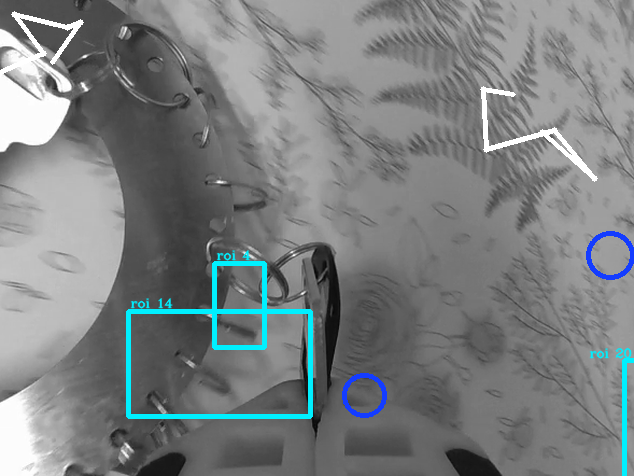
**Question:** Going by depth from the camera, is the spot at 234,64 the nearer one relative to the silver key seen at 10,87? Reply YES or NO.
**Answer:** NO

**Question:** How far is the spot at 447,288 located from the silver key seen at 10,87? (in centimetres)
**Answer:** 15.3 cm

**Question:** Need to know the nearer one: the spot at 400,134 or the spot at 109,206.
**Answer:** the spot at 109,206

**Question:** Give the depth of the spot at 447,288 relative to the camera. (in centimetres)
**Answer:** 16.5 cm

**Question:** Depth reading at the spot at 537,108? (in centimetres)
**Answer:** 19.6 cm

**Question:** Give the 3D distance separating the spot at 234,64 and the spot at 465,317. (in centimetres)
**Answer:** 12.7 cm

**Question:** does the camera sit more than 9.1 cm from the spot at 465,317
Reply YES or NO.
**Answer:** YES

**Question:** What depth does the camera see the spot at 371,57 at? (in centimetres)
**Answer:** 15.9 cm

